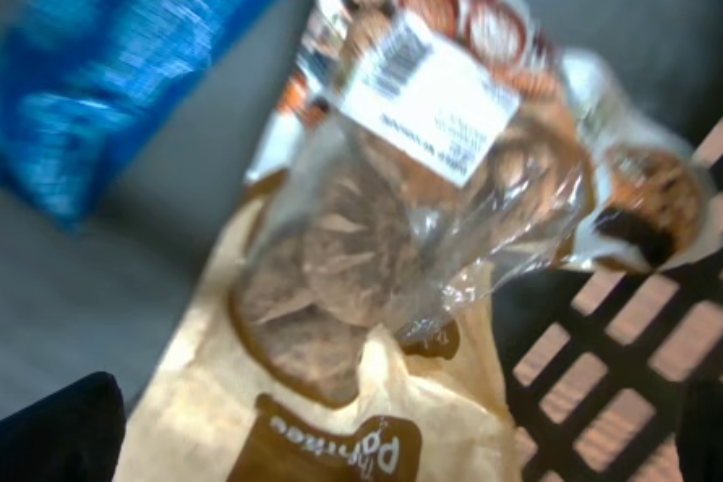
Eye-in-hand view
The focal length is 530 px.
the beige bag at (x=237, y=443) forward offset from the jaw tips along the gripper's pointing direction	0.05 m
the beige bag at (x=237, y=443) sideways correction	Left by 0.05 m
